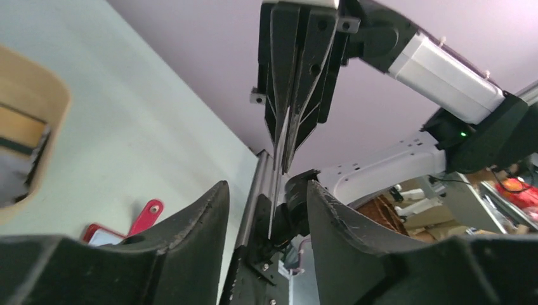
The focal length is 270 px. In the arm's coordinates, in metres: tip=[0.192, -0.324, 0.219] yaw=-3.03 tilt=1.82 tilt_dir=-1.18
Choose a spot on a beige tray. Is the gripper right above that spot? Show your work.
Beige tray: at (34, 91)
Spot straight below the gripper: below the image
Error right in the image ≈ -0.180 m
Error up in the image ≈ 0.178 m
Image right, in the arm's axes = (cos(yaw), sin(yaw)) = (cos(-3.03), sin(-3.03)) = (-0.994, -0.111)
Image up, in the arm's axes = (-sin(yaw), cos(yaw)) = (0.111, -0.994)
Move = error right * image right + error up * image up = -0.180 * (-0.994, -0.111) + 0.178 * (0.111, -0.994) = (0.199, -0.157) m
New position = tip + move = (0.192, -0.324) + (0.199, -0.157) = (0.391, -0.481) m
Length of the move = sqrt(0.199^2 + (-0.157)^2) = 0.253 m
Lined up (within 0.02 m)? 0.253 >= 0.02, so no
